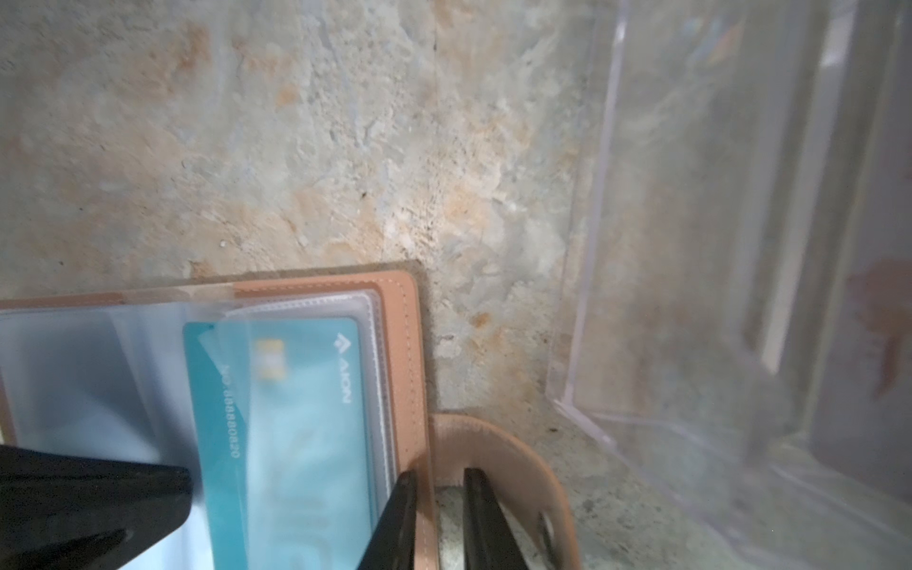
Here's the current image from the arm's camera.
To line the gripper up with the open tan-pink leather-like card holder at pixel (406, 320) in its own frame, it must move 0.041 m up.
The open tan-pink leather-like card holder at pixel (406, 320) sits 0.094 m from the camera.
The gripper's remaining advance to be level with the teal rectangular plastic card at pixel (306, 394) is 0.014 m.
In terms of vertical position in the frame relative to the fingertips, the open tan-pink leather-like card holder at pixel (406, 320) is further up.
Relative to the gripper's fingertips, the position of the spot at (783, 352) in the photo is higher.
